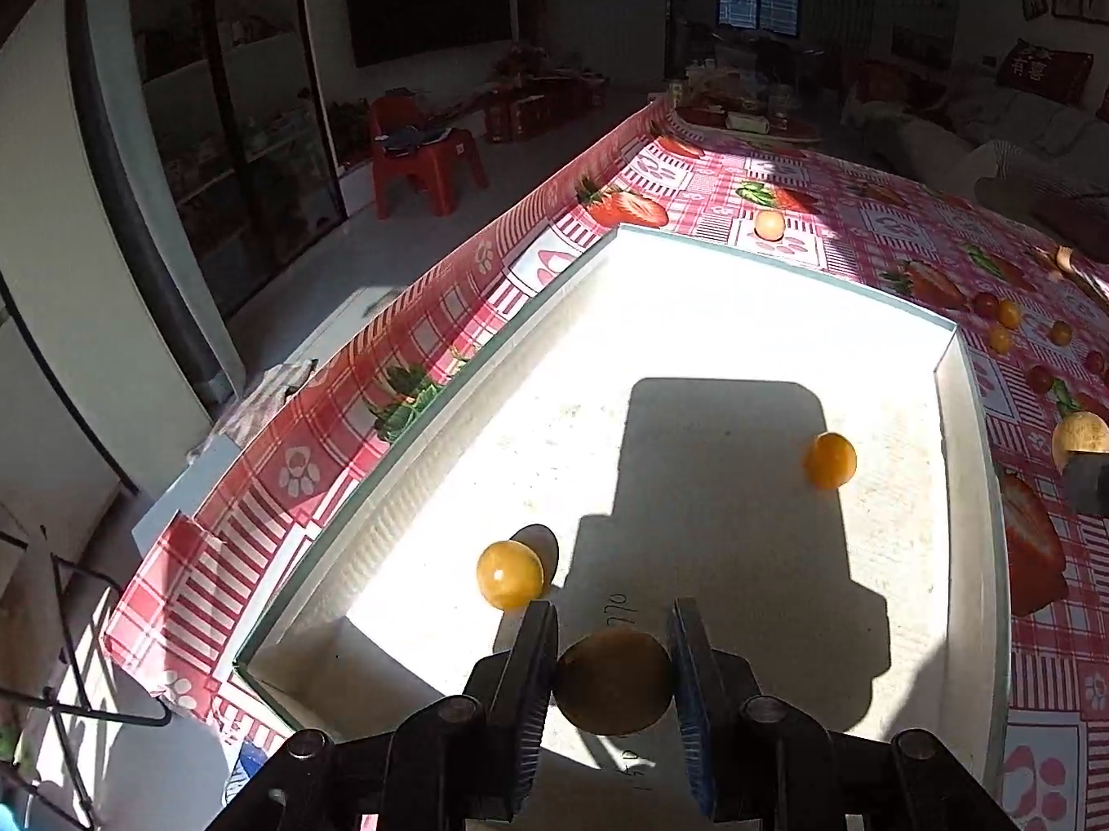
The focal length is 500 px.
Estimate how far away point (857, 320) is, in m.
0.248
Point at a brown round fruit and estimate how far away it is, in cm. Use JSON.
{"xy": [614, 680], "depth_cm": 10.2}
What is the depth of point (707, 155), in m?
0.500
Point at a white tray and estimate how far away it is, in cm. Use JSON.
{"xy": [645, 415], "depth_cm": 21.2}
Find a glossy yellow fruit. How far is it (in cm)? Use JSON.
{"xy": [509, 573], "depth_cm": 14.5}
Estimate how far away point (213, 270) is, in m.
1.142
